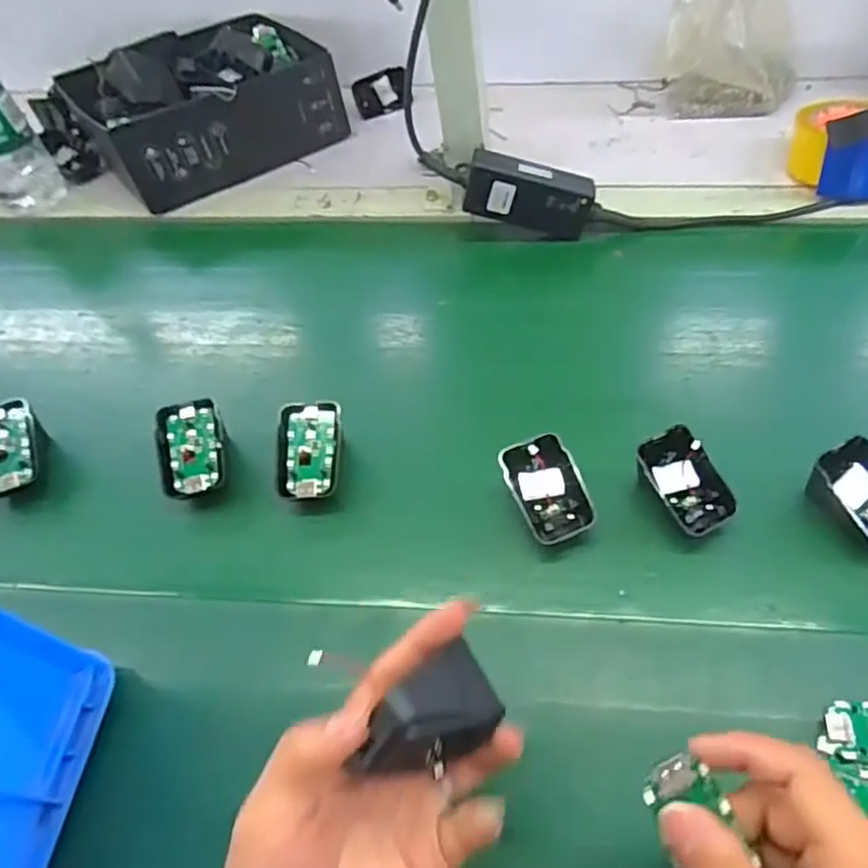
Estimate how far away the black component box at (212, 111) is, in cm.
72.6
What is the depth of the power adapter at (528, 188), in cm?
60.1
